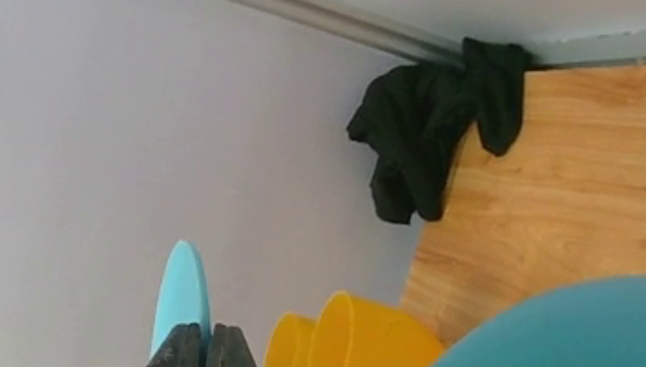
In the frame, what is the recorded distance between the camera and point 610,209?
0.613 meters

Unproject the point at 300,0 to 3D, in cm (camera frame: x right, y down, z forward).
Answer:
(-2.7, -19.5, 86.0)

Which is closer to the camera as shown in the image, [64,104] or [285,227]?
[64,104]

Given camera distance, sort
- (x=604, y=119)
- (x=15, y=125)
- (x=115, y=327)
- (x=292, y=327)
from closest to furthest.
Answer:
(x=604, y=119) < (x=292, y=327) < (x=15, y=125) < (x=115, y=327)

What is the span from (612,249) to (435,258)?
0.261 m

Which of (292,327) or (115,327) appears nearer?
(292,327)

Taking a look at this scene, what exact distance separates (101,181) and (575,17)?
48.9cm

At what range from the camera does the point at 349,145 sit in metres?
0.912

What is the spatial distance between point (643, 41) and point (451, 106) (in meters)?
0.200

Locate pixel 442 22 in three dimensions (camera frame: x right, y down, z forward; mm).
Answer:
(119, -163, 831)

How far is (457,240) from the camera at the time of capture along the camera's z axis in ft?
2.672

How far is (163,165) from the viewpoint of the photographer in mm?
849

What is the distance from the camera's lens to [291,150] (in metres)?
0.892

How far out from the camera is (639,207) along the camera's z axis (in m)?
0.587

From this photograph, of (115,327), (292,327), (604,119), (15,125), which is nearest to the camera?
(604,119)

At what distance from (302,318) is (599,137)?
0.956 ft

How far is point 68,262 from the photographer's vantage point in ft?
2.715

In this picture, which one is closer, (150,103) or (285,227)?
(150,103)

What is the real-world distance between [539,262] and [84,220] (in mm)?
465

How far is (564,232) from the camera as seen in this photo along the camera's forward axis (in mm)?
657

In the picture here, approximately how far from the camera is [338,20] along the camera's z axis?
87.8cm

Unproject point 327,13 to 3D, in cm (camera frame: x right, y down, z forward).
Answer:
(0.2, -18.3, 87.1)

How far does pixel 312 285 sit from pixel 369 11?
314 millimetres
